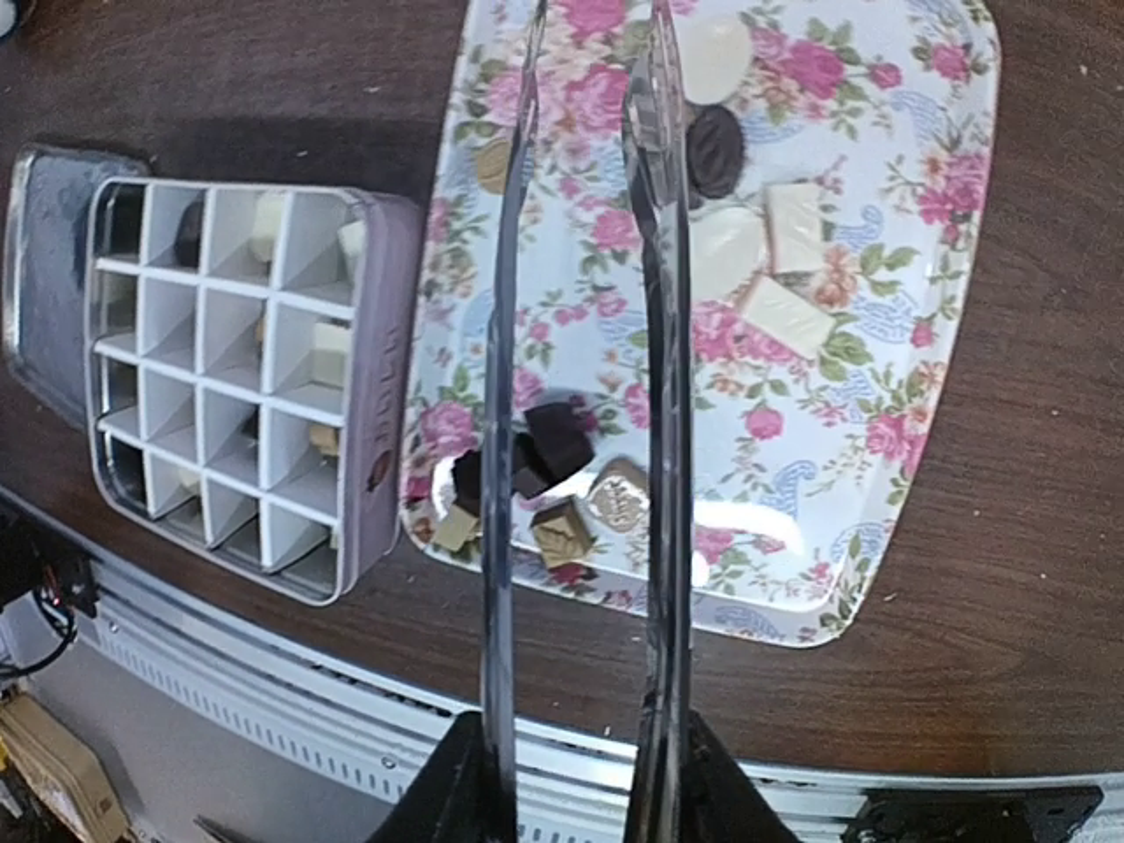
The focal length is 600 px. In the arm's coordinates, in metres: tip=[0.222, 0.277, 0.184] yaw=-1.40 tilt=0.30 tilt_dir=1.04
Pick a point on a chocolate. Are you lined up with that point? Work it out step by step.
Chocolate: pixel (715, 144)
Spot straight below the gripper: (669, 457)
Offset right in the image ≈ 0.019 m
Offset up in the image ≈ 0.127 m
Image right, in the arm's axes = (cos(yaw), sin(yaw)) = (cos(-1.40), sin(-1.40)) = (0.170, -0.985)
Image up, in the arm's axes = (-sin(yaw), cos(yaw)) = (0.985, 0.170)
Move = offset right × image right + offset up × image up = 0.019 × (0.170, -0.985) + 0.127 × (0.985, 0.170) = (0.128, 0.003) m
Target = tip + move = (0.222, 0.277) + (0.128, 0.003) = (0.350, 0.280) m
Length of the move = √(0.128² + 0.003²) = 0.128 m
Lined up (within 0.02 m)? 0.128 ≥ 0.02, so no
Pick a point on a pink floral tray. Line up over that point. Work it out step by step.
Pink floral tray: pixel (868, 97)
Spot straight below the gripper: (669, 457)
Offset right in the image ≈ 0.083 m
Offset up in the image ≈ 0.153 m
Image right, in the arm's axes = (cos(yaw), sin(yaw)) = (cos(-1.40), sin(-1.40)) = (0.170, -0.985)
Image up, in the arm's axes = (-sin(yaw), cos(yaw)) = (0.985, 0.170)
Move = offset right × image right + offset up × image up = 0.083 × (0.170, -0.985) + 0.153 × (0.985, 0.170) = (0.165, -0.056) m
Target = tip + move = (0.222, 0.277) + (0.165, -0.056) = (0.387, 0.221) m
Length of the move = √(0.165² + (-0.056)²) = 0.174 m
Lined up already (within 0.02 m)? 0.174 ≥ 0.02, so no
